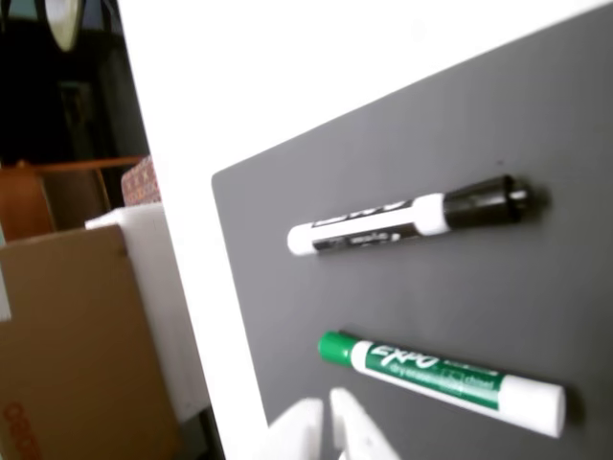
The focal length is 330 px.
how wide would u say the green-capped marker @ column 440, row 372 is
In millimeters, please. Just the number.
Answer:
18
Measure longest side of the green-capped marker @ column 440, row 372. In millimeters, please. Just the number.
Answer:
117
